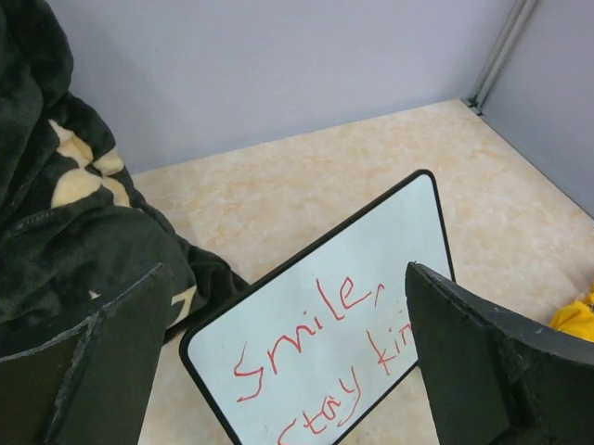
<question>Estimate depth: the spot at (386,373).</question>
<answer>The depth is 0.429 m.</answer>
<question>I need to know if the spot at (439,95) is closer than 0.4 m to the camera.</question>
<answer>no</answer>
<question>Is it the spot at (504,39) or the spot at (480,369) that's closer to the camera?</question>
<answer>the spot at (480,369)</answer>
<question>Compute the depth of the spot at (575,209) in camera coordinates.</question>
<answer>Looks like 0.675 m.</answer>
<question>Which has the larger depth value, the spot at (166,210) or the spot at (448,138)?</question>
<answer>The spot at (448,138), it's more distant.</answer>
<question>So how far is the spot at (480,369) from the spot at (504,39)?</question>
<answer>About 0.866 m, straight-line.</answer>
